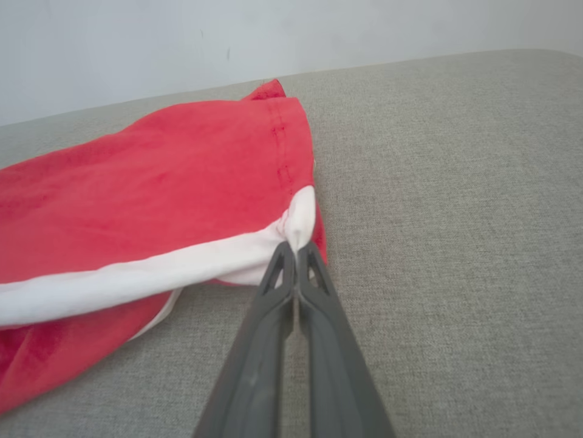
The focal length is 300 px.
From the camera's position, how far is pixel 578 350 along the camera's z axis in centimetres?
10.5

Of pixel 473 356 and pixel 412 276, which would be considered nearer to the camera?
pixel 473 356

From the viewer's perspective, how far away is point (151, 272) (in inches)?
5.41

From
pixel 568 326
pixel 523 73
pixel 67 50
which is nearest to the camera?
pixel 568 326

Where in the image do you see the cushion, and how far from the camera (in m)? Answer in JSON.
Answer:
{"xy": [495, 213], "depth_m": 0.159}

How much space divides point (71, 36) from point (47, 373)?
61.6 cm

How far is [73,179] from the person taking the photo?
222 mm

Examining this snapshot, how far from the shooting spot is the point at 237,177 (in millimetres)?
198

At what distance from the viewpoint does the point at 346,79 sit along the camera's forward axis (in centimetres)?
33.6

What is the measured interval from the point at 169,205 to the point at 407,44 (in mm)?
499

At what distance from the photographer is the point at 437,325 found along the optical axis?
124 mm

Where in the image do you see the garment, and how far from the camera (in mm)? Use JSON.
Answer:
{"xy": [99, 200], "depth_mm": 201}

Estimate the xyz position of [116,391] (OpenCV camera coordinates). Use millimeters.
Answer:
(-80, 79, 132)

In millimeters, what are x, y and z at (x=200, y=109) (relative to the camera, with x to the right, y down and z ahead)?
(-70, -85, 241)

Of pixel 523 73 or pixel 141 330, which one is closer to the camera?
pixel 141 330

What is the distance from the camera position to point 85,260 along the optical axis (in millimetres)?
170

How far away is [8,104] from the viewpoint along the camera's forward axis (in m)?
0.62

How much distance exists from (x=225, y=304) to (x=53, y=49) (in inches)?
25.85

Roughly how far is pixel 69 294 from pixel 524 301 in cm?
20.7
